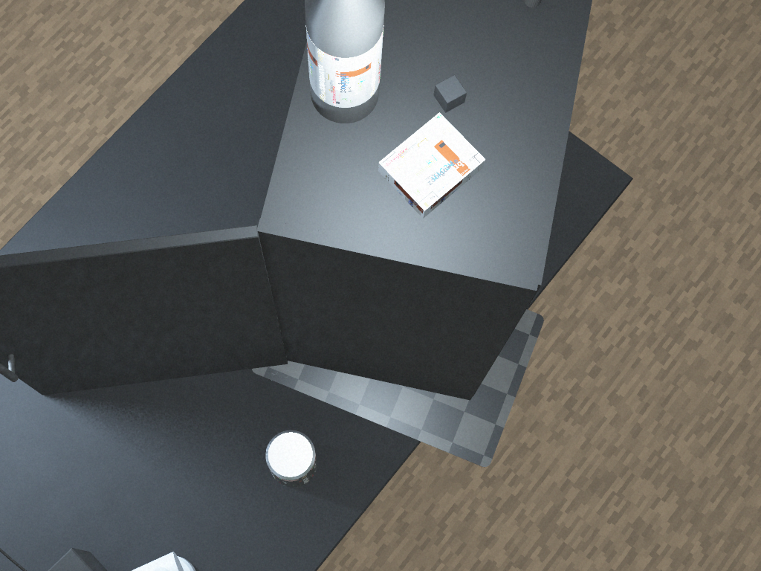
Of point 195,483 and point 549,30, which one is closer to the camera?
point 549,30

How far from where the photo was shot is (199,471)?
5.662 feet

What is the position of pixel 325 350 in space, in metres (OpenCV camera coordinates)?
(-0.082, 0.098, 1.647)

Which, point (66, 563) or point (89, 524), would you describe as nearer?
point (66, 563)

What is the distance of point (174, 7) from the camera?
298.3cm

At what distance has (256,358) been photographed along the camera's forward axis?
5.599ft

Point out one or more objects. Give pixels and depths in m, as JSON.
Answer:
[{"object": "box", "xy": [431, 165], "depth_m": 1.167}]

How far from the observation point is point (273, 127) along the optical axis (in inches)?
74.62

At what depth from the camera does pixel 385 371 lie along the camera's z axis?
5.570 ft

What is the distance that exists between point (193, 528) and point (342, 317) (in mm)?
488

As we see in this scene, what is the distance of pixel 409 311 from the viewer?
133.9cm

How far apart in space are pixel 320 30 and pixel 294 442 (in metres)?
0.772

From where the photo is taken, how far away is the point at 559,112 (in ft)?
3.996

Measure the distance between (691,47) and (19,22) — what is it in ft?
5.982

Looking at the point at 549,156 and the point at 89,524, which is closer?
the point at 549,156

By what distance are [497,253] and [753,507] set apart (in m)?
1.769

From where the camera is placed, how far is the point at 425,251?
1.167 meters

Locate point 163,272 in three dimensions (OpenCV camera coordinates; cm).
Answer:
(-24.4, -1.5, 123.7)
